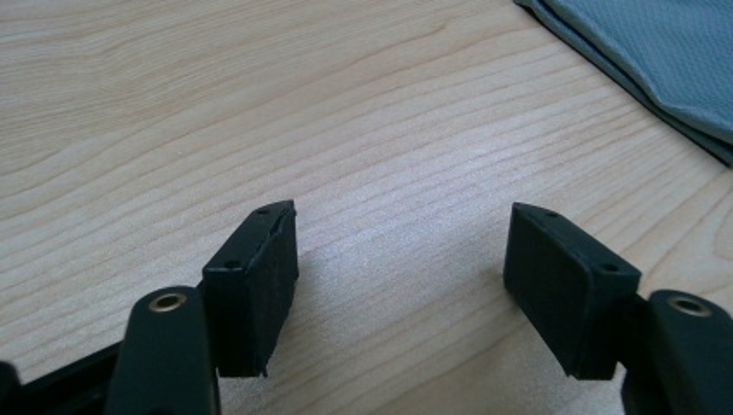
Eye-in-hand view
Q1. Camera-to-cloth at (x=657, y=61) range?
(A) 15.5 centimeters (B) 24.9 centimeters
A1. A

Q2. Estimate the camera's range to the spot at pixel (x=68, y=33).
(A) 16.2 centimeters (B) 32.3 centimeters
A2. A

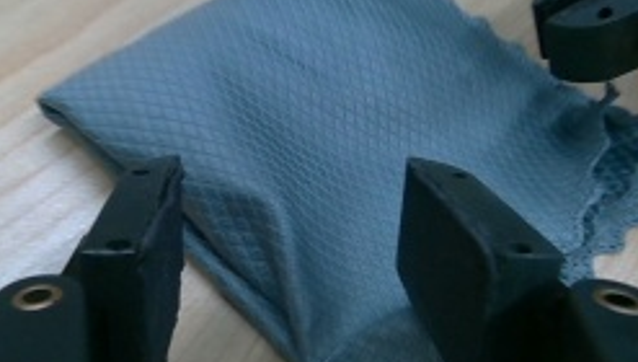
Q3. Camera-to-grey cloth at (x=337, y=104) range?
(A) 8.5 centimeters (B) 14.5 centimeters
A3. B

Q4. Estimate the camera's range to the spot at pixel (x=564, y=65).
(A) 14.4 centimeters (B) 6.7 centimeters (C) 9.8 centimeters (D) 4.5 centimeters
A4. A

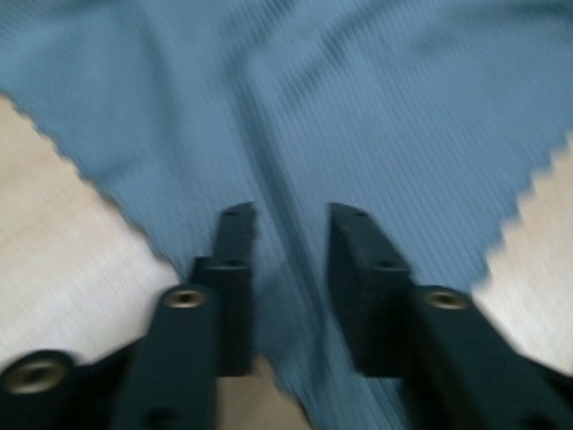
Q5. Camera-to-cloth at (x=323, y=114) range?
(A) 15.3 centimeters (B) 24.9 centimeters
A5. A

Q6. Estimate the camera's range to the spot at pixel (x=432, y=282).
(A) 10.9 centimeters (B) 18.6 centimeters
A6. A

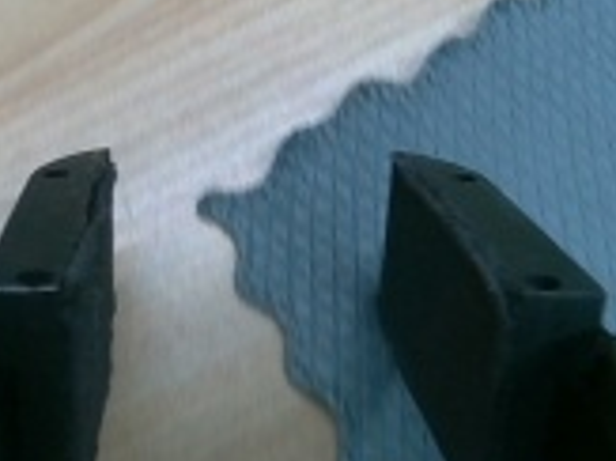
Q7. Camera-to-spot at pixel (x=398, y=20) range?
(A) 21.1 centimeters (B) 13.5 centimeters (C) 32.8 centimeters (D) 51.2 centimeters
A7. B

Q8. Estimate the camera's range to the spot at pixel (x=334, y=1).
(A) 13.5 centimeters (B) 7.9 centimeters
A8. A

